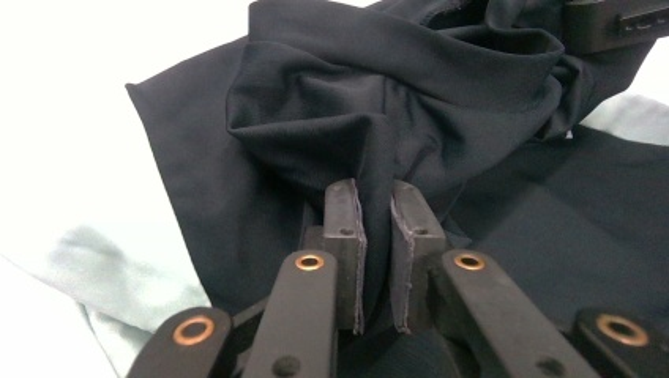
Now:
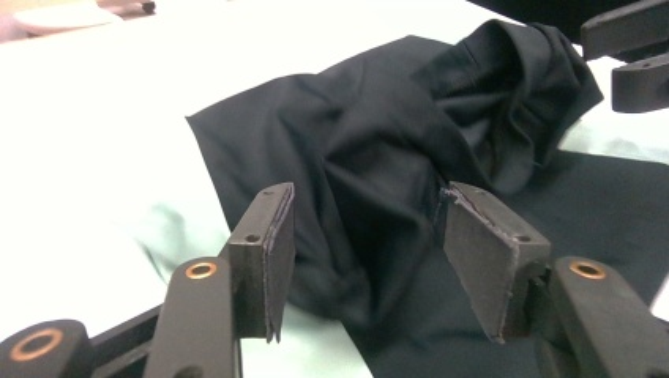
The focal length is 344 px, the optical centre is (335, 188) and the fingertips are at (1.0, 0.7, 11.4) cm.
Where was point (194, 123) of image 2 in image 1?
[140, 96]
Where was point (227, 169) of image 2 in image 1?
[191, 175]
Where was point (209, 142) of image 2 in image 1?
[161, 129]
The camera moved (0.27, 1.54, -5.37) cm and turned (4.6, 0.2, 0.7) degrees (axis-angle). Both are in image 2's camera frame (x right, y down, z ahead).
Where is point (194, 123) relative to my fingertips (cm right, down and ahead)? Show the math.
In image 1: (140, 96)
Lens distortion: small
With the camera's turn undone = (140, 96) rotated by (-4.6, -0.2, -0.7) degrees = (141, 127)
Shift in x = 141 - 194 = -53 px
Pixels from centre = 141 - 335 = -194 px
Depth = (focal length · move right - pixels from centre · move ahead) / shift = (344 · 0.27 - (-194) · (-5.37)) / (-53) = (92.88 - 1041.78) / (-53) = -948.9 / (-53) = 17.9 cm
Right of the camera = (x - centre x) · depth / focal length = (194 - 335) · 17.9 / 344 = -7.3 cm
Down from the camera = (y - centre y) · depth / focal length = (123 - 188) · 17.9 / 344 = -3.4 cm
From the fingertips = (right, down, depth) - fingertips = (-7.3, -3.4, 17.9) - (1.0, 0.7, 11.4) = (-8.3, -4.1, 6.5) cm
Would the fingertips close on that exact spot? no
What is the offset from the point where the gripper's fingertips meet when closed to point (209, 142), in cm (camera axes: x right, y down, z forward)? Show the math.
In image 1: (161, 129)
Lens distortion: small
With the camera's turn undone = (161, 129) rotated by (-4.6, -0.2, -0.7) degrees = (161, 159)
Shift in x = 161 - 209 = -48 px
Pixels from centre = 161 - 335 = -174 px
Depth = (focal length · move right - pixels from centre · move ahead) / shift = (344 · 0.27 - (-174) · (-5.37)) / (-48) = (92.88 - 934.38) / (-48) = -841.5 / (-48) = 17.5 cm
Right of the camera = (x - centre x) · depth / focal length = (209 - 335) · 17.5 / 344 = -6.4 cm
Down from the camera = (y - centre y) · depth / focal length = (142 - 188) · 17.5 / 344 = -2.3 cm
From the fingertips = (right, down, depth) - fingertips = (-6.4, -2.3, 17.5) - (1.0, 0.7, 11.4) = (-7.4, -3.0, 6.1) cm
Would the fingertips close on that exact spot? no
